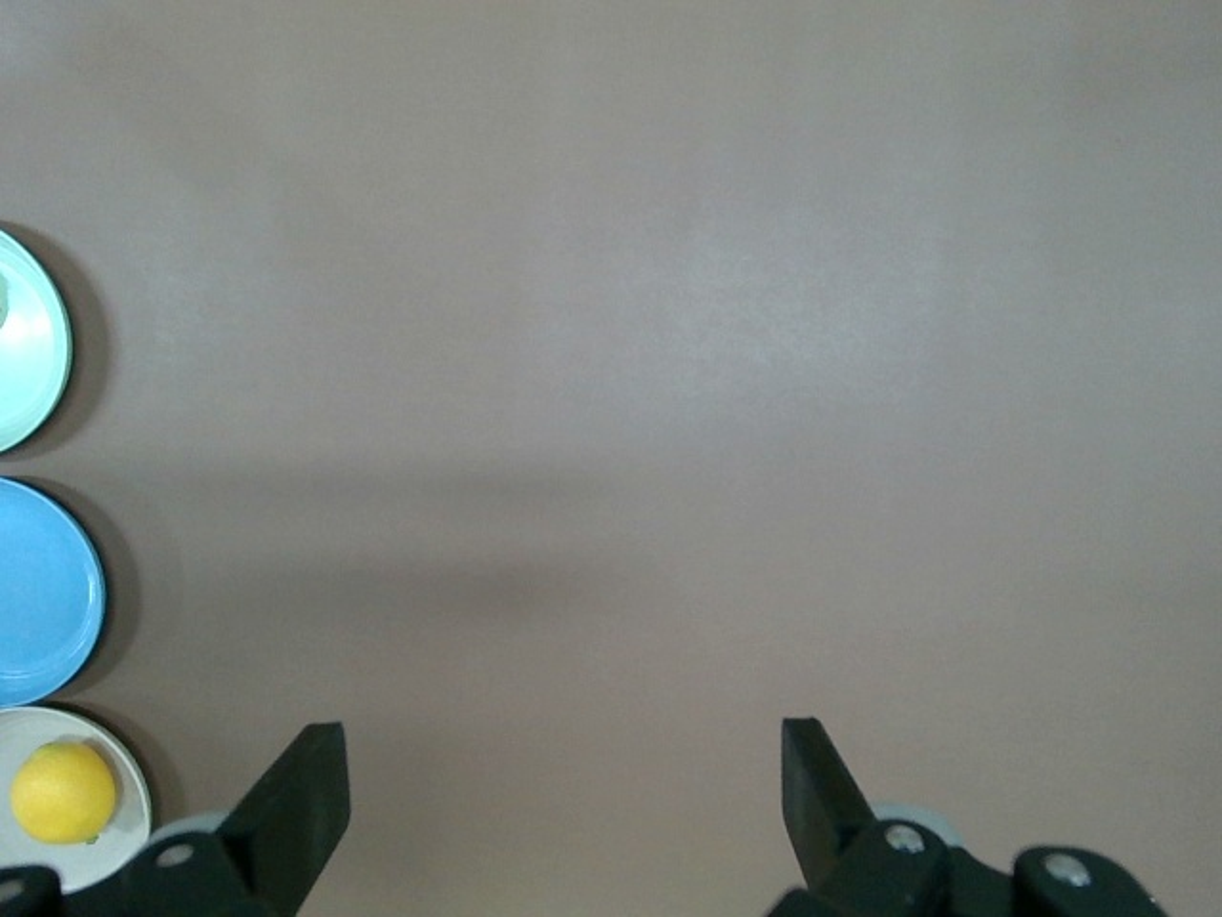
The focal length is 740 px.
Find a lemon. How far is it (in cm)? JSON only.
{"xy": [63, 793], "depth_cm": 58.4}
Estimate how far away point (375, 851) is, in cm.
63.7
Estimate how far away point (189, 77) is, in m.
0.579
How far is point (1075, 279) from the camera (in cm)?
57.8
